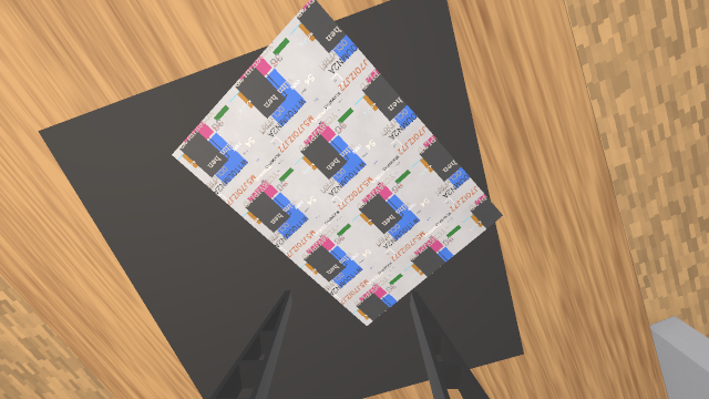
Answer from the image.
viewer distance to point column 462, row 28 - 31 cm
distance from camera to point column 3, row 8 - 29 cm
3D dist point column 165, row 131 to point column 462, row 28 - 31 cm
